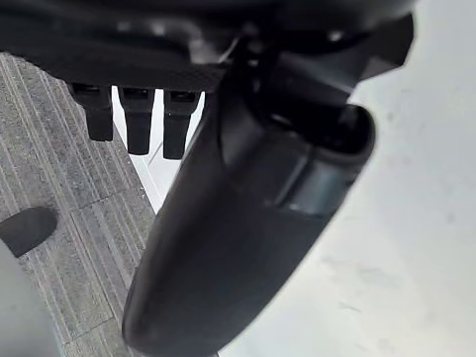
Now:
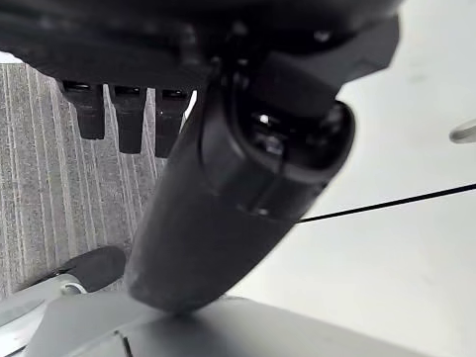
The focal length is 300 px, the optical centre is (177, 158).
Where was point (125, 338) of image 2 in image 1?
out of view
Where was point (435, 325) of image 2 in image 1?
hidden
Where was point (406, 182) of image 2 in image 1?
hidden
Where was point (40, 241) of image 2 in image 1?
out of view
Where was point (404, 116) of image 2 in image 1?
out of view
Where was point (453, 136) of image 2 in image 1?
out of view
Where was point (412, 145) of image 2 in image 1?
out of view
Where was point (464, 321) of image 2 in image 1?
hidden
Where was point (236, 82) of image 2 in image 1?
on the gripper
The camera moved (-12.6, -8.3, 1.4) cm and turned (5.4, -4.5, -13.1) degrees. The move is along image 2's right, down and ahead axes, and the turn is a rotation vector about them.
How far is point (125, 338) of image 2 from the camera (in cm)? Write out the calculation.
Match in image 1: out of view, so can't triangulate
Depth ≈ 9.2 cm
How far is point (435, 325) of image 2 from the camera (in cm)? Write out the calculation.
Match in image 1: hidden, so can't triangulate
Depth ≈ 22.5 cm
